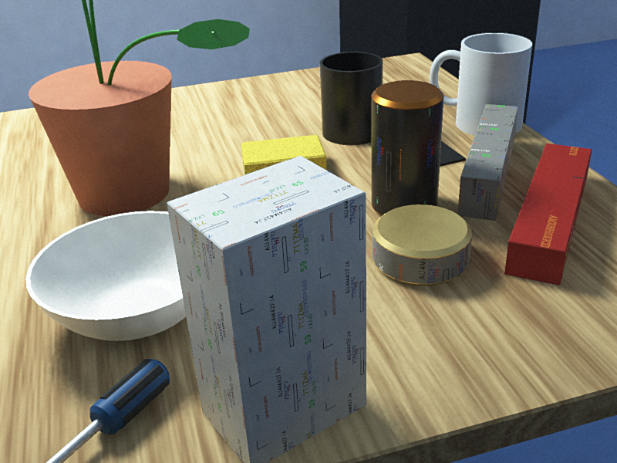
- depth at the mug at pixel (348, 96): 809 mm
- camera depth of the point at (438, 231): 602 mm
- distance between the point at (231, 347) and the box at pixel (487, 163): 391 mm
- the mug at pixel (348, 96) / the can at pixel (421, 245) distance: 283 mm
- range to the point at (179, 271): 419 mm
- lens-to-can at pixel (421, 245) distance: 585 mm
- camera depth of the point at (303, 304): 403 mm
